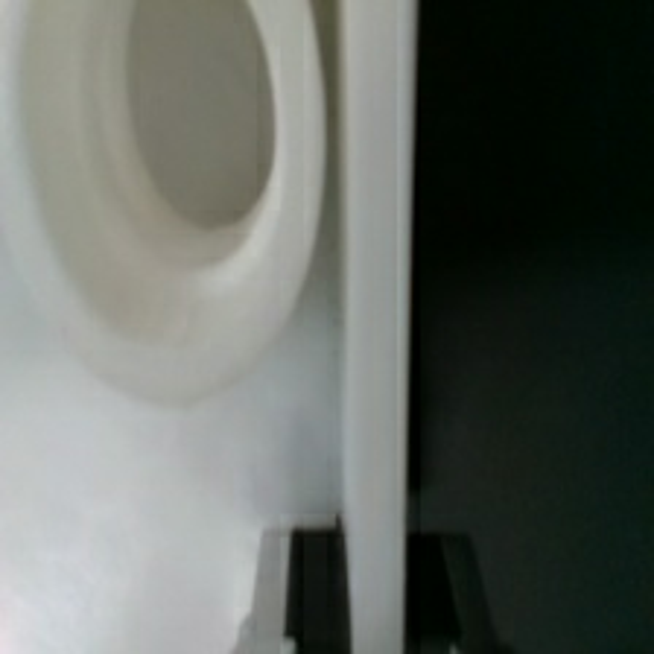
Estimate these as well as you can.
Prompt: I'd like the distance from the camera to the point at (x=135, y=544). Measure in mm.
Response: The camera is 74 millimetres from the point at (x=135, y=544).

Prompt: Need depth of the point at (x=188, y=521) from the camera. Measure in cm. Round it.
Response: Roughly 7 centimetres from the viewpoint.

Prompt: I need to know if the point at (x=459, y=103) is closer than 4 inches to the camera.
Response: yes

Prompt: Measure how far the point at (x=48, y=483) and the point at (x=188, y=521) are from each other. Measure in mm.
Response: Around 21 millimetres.

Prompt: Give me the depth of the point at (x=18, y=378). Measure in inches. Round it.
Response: About 3 inches from the camera.

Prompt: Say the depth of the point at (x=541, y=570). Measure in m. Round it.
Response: Somewhere near 0.10 metres.

